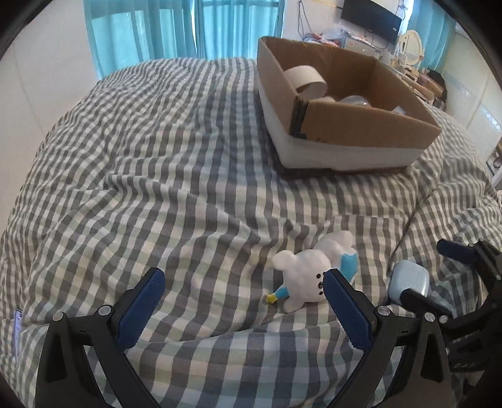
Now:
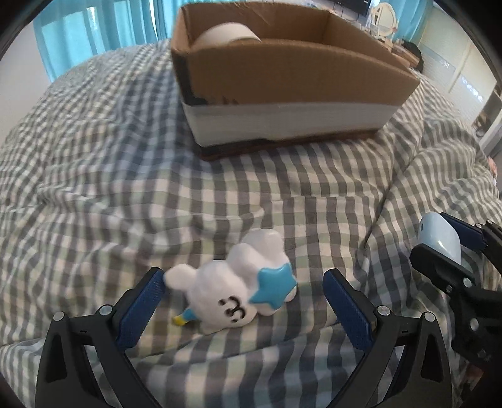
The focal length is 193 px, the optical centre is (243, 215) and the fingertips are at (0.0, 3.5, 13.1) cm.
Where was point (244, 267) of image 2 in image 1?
[333, 252]
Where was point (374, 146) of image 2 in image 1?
[403, 179]
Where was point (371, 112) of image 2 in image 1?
[404, 154]
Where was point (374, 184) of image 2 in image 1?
[402, 210]
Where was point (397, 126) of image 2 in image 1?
[422, 163]
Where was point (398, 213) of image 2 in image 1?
[420, 233]
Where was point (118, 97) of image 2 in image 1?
[191, 107]
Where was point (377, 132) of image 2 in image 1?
[406, 169]
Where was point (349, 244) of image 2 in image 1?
[385, 252]
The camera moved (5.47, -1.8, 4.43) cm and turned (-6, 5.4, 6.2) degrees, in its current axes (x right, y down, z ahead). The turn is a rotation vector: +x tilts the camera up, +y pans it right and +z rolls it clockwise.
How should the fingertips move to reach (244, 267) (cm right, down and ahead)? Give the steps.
Match in image 1: (333, 252)
Lens distortion: too large to triangulate
Depth by eye ≈ 9.4 cm
Right of the camera = (x - centre x) × depth / focal length = (244 - 243) × 9.4 / 193 = 0.0 cm
Down from the camera = (y - centre y) × depth / focal length = (267 - 215) × 9.4 / 193 = 2.5 cm
Offset = (right, down, depth) - fingertips = (0.0, 2.5, 9.4) - (0.0, 3.5, 13.1) = (0.0, -1.0, -3.7) cm
Between the fingers? maybe
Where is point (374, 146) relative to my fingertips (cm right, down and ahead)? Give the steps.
Match in image 1: (403, 179)
Lens distortion: too large to triangulate
Depth by eye ≈ 18.3 cm
Right of the camera ≈ 15.8 cm
Down from the camera ≈ -8.3 cm
Offset = (right, down, depth) - fingertips = (15.8, -8.3, 18.3) - (0.0, 3.5, 13.1) = (15.8, -11.8, 5.2) cm
Between the fingers? no
